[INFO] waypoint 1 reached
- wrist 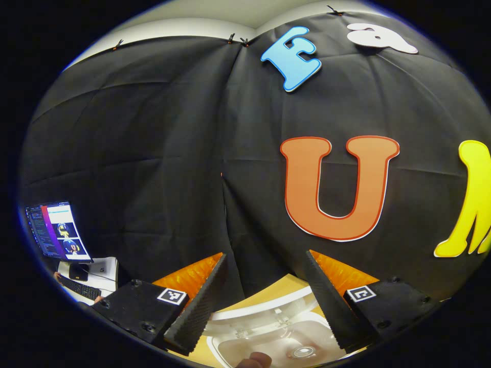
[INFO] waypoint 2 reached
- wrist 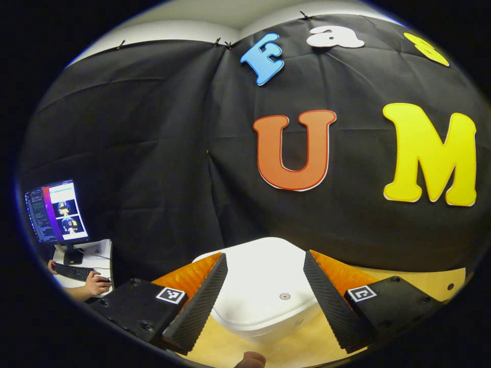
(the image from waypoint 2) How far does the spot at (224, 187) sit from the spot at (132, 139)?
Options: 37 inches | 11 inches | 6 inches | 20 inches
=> 20 inches
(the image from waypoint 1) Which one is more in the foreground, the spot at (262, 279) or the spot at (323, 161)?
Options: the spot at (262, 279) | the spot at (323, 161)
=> the spot at (323, 161)
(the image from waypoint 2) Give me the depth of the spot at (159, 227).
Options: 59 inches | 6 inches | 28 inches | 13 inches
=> 28 inches
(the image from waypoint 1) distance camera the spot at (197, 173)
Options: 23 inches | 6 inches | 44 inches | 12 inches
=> 23 inches
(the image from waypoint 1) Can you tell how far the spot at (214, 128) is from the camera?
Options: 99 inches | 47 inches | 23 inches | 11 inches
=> 23 inches
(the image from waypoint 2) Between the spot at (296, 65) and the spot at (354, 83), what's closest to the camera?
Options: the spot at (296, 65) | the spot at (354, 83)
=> the spot at (354, 83)
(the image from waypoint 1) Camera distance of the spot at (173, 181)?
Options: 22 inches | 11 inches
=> 22 inches
